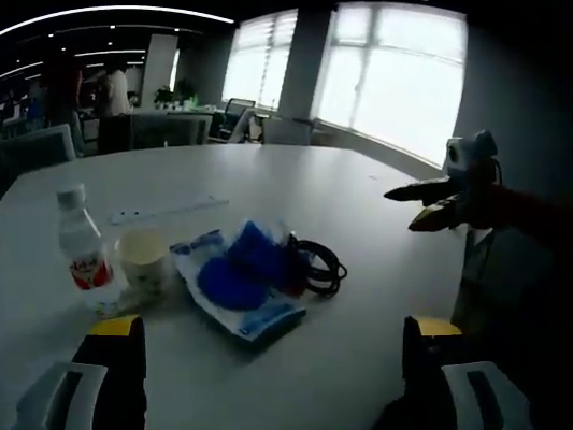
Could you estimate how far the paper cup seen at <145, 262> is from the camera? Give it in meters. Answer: Approx. 0.228 meters.
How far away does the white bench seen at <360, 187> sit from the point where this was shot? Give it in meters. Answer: Approx. 0.779 meters.
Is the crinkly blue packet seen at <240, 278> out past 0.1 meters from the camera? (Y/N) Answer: Y.
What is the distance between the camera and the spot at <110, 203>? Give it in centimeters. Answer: Approx. 43.8 centimeters.
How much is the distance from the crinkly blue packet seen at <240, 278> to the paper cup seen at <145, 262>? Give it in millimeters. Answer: Approx. 147 millimeters.
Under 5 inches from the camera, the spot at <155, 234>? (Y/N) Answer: N.
